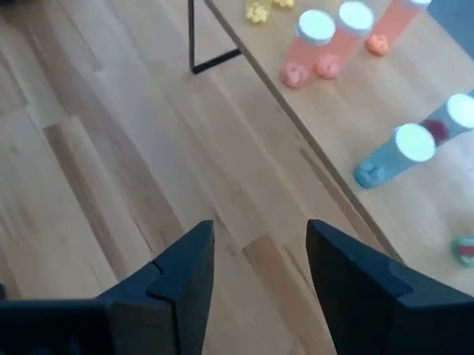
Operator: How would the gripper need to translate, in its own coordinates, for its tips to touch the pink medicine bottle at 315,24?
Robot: right by 4 cm / up by 8 cm / forward by 15 cm
